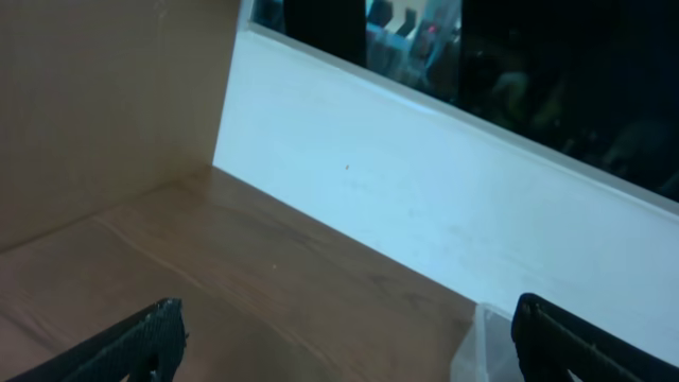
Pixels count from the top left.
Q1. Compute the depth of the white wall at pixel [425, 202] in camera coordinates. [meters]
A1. 0.778m.

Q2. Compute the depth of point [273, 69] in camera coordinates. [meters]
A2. 0.779m.

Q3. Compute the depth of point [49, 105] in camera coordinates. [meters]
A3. 0.489m.

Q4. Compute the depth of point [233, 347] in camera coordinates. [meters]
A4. 0.519m.

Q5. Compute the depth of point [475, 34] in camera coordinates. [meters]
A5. 0.633m.

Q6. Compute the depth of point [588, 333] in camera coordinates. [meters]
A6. 0.070m.

